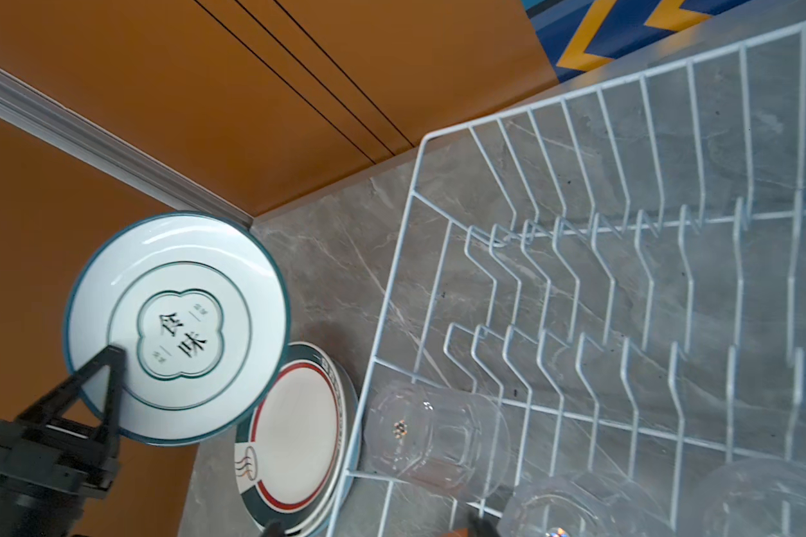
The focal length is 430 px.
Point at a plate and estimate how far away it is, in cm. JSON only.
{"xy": [179, 292], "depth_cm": 37.0}
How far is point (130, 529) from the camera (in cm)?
66.3
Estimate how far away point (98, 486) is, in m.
0.32
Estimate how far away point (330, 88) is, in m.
0.55
